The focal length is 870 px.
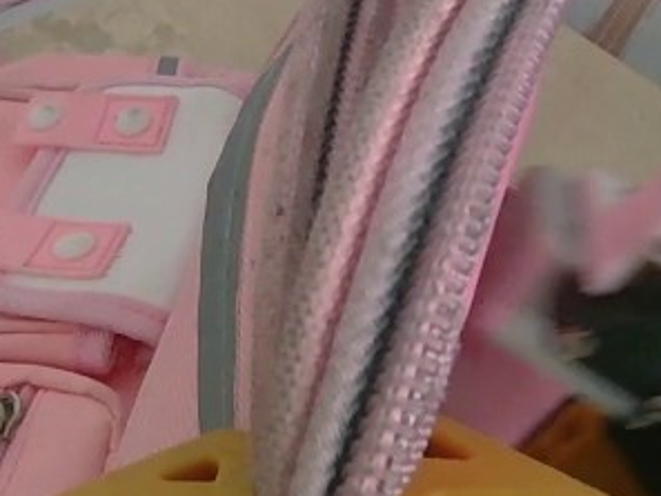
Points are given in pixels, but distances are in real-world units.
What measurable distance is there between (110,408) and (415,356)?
0.692 ft

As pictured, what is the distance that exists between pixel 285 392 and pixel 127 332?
0.220 meters

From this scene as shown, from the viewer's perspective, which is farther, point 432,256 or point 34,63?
point 34,63

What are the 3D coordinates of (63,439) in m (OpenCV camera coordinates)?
(-0.076, 0.054, 0.252)

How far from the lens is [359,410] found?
6.7 centimetres

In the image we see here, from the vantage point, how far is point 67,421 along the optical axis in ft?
0.838

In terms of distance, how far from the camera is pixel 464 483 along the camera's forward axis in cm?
7.7

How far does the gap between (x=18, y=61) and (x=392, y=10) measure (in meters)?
0.417

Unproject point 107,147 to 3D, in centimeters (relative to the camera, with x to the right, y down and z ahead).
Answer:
(-8.7, -3.9, 33.4)

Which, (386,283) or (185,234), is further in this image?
(185,234)

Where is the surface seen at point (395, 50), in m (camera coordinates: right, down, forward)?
(0.005, -0.016, 0.069)

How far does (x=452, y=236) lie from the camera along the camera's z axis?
0.066 metres

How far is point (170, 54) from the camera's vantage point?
49.9 centimetres

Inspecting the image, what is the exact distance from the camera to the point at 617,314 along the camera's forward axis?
6.02 inches

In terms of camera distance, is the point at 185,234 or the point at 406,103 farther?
the point at 185,234

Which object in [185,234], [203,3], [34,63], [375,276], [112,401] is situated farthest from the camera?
[203,3]

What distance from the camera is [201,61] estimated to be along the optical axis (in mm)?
501

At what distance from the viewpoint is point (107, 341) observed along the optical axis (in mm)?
276

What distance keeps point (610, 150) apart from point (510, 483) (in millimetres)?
537

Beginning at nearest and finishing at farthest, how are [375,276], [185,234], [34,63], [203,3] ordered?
1. [375,276]
2. [185,234]
3. [34,63]
4. [203,3]

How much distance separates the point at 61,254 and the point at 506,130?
24.8 centimetres

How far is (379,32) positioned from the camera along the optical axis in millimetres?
78
